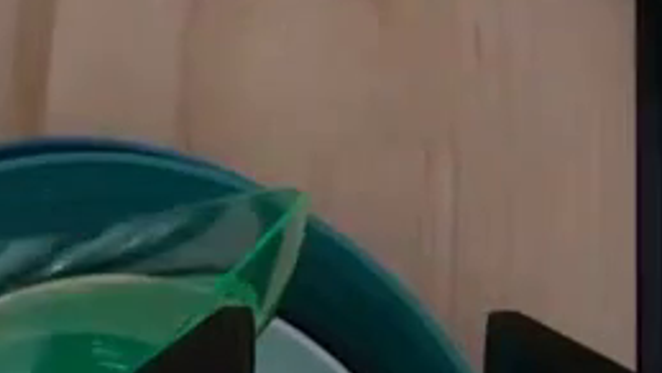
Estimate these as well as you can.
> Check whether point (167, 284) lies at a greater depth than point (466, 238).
no
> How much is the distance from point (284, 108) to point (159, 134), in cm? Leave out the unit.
4.3
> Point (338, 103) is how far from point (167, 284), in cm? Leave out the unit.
8.6
